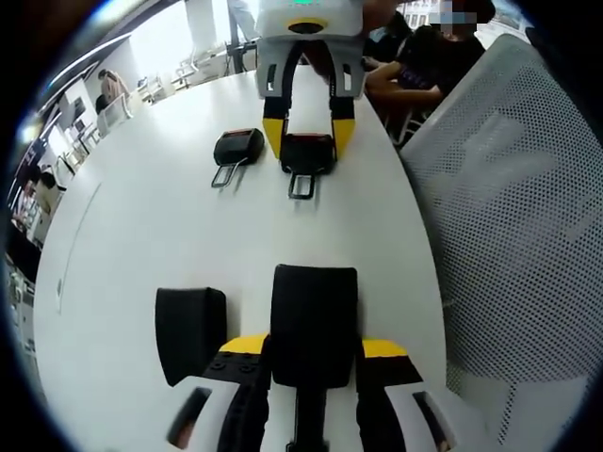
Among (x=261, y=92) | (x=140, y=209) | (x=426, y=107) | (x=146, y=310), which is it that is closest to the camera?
(x=146, y=310)

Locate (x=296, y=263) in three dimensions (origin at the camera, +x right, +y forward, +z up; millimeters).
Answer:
(-10, 142, -17)

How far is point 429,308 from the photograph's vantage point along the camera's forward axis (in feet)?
0.409

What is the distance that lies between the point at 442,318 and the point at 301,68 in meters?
0.594

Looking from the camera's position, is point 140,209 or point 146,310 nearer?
point 146,310

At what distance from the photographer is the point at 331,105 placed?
0.154m

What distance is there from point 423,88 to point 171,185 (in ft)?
2.651

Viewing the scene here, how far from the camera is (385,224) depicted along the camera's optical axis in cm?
15.6

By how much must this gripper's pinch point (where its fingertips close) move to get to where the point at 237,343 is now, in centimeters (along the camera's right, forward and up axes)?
(-4.0, -2.8, 0.6)

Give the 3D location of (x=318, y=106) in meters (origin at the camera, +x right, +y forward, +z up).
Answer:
(0.013, 0.251, 0.199)

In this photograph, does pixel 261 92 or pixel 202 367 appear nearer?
pixel 202 367

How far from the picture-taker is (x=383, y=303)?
0.420 feet

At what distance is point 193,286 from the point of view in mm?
132

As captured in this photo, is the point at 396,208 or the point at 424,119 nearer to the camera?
the point at 396,208

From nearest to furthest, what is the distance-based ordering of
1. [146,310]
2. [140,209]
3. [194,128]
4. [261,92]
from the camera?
1. [146,310]
2. [261,92]
3. [140,209]
4. [194,128]

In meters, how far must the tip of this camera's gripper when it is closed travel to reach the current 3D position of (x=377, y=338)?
0.042

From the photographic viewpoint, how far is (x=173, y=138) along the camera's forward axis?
23.0 cm

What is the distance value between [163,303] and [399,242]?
0.180 meters

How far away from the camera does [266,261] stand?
0.466 feet

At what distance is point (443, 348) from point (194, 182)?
0.276m

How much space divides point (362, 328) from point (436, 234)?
115 mm

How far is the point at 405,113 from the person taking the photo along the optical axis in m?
0.554

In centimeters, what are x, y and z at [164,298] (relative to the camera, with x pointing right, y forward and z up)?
(-9.6, 10.1, -3.9)

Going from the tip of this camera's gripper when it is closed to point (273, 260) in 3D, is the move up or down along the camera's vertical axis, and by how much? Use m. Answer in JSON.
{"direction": "up", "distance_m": 0.043}

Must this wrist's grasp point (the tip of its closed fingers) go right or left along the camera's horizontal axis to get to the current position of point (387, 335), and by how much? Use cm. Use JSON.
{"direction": "right", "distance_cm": 4.9}

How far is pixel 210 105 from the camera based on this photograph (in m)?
0.278
